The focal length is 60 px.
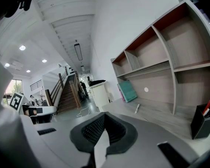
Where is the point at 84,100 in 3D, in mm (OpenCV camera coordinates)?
(-1353, 1059, 3441)

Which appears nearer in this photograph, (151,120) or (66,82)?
(151,120)

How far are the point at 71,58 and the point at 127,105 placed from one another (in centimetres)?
339.8

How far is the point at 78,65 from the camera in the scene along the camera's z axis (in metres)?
3.801

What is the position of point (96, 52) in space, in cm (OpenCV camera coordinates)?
(-26.1, -101.6, 164.0)

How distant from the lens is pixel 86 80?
443.1 centimetres

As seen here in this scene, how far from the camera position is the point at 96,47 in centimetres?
154.4

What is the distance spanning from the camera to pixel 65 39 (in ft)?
4.572

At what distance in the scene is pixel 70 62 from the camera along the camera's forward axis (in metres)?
2.871

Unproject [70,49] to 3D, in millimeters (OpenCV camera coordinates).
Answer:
(-1534, -1522, 2052)

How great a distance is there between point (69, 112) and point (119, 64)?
263.1 centimetres

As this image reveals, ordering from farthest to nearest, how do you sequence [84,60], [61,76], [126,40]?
[61,76] → [84,60] → [126,40]

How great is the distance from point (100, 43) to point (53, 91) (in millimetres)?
3611

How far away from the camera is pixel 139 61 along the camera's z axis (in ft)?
1.584

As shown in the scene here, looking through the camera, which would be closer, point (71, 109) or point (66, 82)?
point (71, 109)

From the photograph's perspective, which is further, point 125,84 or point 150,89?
point 125,84

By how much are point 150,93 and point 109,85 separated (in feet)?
3.594

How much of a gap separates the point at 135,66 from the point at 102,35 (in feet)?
3.367

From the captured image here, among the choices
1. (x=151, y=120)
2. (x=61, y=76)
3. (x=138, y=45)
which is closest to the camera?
(x=151, y=120)

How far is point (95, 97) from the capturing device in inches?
45.93

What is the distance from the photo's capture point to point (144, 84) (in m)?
0.508

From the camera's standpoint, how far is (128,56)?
0.460 m

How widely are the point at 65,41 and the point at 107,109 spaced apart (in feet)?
8.201
